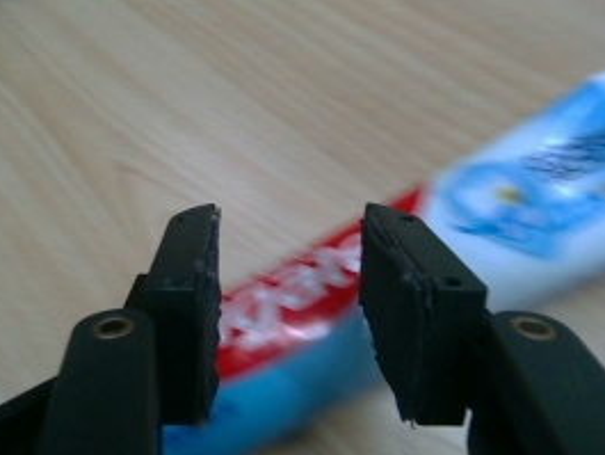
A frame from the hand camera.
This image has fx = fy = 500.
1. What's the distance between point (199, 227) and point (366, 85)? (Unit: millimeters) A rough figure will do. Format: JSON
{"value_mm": 123}
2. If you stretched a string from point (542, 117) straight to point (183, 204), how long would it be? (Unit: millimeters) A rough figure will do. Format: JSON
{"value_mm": 119}
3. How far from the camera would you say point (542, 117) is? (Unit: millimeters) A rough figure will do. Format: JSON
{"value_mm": 160}
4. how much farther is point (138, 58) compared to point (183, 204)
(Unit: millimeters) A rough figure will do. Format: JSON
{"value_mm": 34}
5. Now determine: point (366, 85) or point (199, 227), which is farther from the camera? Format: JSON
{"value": "point (366, 85)"}
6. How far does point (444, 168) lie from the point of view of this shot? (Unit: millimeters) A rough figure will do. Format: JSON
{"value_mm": 175}
